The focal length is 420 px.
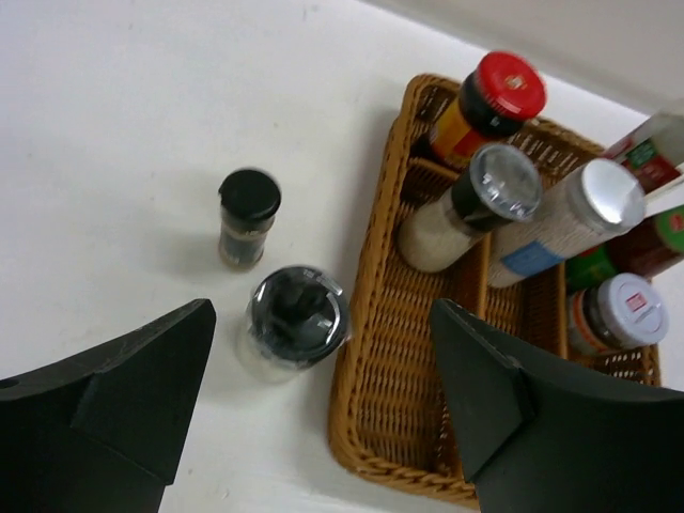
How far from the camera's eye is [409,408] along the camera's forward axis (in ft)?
1.151

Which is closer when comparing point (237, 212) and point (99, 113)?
point (237, 212)

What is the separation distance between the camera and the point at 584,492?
0.209 ft

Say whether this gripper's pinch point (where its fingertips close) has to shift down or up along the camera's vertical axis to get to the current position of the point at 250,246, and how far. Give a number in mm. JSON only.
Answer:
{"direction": "up", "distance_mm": 29}

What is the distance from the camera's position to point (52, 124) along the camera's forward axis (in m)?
0.361

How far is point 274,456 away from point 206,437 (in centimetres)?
5.3

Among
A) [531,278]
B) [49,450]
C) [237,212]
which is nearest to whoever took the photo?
[49,450]

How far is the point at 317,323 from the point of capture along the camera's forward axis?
24.7cm

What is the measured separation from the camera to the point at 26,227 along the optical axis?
326 millimetres

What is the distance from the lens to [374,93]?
1.572 ft

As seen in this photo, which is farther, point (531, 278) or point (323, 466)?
point (531, 278)

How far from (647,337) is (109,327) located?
1.382 feet

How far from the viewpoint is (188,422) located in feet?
0.412

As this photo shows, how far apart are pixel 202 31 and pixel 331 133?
0.177 m

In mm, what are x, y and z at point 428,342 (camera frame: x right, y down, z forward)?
(85, 73, 378)

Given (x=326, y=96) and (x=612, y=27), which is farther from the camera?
(x=612, y=27)

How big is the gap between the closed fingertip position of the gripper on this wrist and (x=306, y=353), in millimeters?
101

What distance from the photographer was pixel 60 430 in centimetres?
6.7

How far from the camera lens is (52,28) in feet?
1.296

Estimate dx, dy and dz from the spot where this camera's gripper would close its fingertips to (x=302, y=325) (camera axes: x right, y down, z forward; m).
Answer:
(-0.013, 0.020, 0.094)

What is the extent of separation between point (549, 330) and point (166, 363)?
366mm

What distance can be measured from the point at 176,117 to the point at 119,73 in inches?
2.78

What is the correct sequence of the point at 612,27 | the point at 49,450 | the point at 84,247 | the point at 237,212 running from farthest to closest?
the point at 612,27, the point at 84,247, the point at 237,212, the point at 49,450

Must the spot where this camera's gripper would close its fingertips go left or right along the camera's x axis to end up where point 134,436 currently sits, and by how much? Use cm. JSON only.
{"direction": "left", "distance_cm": 3.9}

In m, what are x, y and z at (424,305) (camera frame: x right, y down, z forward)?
(0.085, 0.040, 0.393)

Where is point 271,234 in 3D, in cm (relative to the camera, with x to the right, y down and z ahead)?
(-5.7, -2.5, 38.2)

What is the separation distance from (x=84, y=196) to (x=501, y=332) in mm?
356
